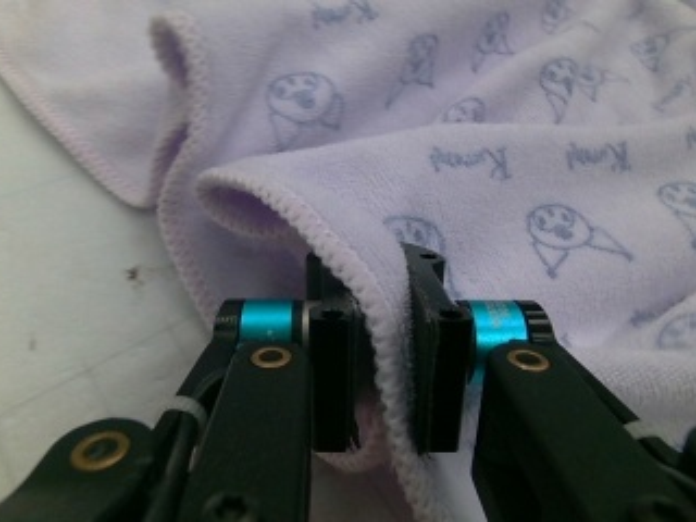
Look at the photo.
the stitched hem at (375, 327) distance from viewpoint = 8.1 centimeters.
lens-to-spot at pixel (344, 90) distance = 13.6 centimeters.
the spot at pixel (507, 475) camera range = 7.1 centimeters.
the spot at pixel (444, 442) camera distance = 7.9 centimeters.
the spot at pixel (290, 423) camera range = 5.7 centimeters.
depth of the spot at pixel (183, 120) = 10.0 centimeters.
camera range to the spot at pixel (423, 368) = 8.0 centimeters.
